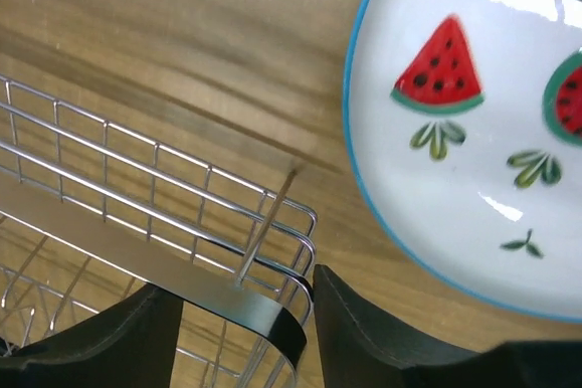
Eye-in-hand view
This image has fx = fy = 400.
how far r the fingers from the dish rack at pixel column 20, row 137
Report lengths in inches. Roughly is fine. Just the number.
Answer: 9
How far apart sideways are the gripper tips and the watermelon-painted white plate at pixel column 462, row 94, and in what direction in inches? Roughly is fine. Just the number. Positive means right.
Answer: +4
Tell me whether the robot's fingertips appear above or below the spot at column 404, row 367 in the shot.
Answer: above
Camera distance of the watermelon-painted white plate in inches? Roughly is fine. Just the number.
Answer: 6
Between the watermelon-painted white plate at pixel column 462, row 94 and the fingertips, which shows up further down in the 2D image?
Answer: the fingertips
